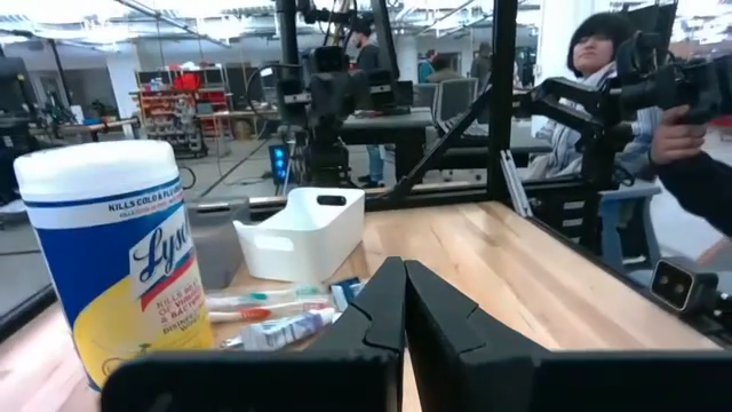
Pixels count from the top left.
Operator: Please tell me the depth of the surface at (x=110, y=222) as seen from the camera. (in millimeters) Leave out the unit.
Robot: 231
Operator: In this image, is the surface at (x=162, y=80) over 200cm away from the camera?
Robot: Yes
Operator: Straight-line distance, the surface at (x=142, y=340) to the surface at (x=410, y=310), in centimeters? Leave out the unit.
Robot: 25.1
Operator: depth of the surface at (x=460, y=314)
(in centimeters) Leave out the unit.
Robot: 7.1
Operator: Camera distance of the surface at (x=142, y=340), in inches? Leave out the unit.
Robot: 10.2
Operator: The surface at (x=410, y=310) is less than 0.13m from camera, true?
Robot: Yes
